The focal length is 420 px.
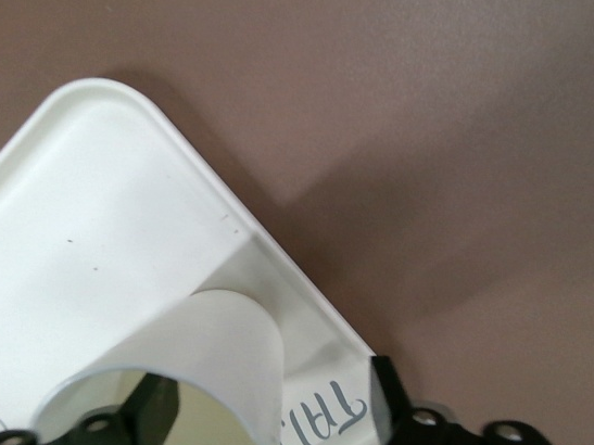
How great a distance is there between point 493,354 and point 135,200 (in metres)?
0.18

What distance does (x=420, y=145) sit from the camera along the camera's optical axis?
174 mm

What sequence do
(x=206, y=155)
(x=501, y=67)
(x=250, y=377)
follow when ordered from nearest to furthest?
(x=250, y=377)
(x=501, y=67)
(x=206, y=155)

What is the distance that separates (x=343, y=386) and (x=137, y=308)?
10.6 centimetres

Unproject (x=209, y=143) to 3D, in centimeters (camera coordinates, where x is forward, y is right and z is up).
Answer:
(18.6, -3.9, 3.5)

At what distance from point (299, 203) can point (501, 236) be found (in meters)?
0.09

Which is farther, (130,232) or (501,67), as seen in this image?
(130,232)

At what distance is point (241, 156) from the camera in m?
0.18

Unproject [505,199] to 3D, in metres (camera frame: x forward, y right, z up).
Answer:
(0.175, 0.087, 0.010)

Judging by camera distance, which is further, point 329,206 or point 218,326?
point 329,206

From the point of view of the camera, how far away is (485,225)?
17.8 centimetres

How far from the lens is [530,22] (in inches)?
6.27

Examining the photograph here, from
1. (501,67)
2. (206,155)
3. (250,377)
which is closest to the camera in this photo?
(250,377)

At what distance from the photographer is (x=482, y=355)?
0.19 metres

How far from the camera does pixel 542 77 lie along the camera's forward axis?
16.3 centimetres

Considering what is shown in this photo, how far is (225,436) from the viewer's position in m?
0.17

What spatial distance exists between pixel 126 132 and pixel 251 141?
0.184ft

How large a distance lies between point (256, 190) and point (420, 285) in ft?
0.28

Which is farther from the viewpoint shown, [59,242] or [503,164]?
[59,242]

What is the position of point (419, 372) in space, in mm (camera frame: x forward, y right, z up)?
(196, 57, -71)

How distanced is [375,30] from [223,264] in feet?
0.39

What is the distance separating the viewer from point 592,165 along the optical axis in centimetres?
16.7

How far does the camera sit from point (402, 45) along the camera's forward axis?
16.7 cm
